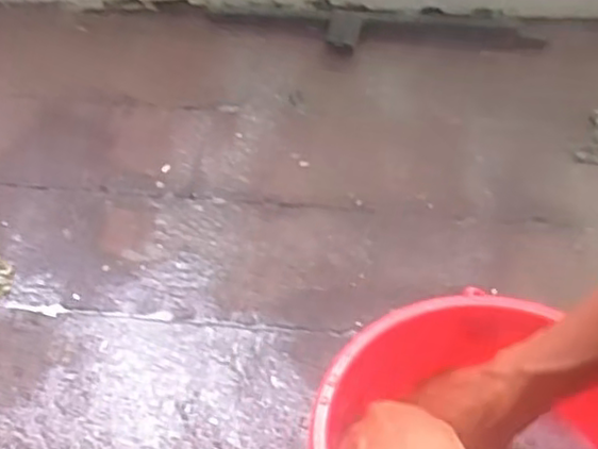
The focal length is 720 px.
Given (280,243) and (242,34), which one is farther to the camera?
(242,34)

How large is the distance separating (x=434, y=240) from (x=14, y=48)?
2.522ft

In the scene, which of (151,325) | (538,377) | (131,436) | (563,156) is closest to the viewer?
(538,377)

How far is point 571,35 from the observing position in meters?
1.200

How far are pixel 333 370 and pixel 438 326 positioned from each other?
10.3cm

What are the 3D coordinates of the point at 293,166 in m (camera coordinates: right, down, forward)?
(-0.010, -0.079, 1.012)

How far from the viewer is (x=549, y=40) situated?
117.5 cm

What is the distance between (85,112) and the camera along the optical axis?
3.590 ft

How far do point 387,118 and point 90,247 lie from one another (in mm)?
471

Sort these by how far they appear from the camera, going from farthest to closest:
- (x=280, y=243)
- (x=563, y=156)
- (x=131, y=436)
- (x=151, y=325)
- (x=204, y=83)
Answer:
(x=204, y=83) > (x=563, y=156) > (x=280, y=243) > (x=151, y=325) > (x=131, y=436)

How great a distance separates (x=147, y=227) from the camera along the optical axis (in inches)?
36.31

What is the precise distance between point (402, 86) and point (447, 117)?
0.298ft

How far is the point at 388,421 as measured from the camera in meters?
0.467

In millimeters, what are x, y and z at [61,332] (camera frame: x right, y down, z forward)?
(-276, 125, 808)

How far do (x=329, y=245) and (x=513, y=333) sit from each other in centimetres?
37.8

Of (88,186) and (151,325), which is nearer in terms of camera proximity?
(151,325)

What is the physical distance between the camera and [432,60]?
3.812 ft

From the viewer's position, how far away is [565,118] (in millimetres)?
1095

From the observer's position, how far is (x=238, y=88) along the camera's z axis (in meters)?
1.130

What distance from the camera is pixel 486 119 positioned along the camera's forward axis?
1077 mm

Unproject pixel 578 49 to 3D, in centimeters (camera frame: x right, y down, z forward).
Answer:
(43.3, -26.9, 118.2)

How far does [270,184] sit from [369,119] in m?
0.198

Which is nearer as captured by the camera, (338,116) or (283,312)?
(283,312)
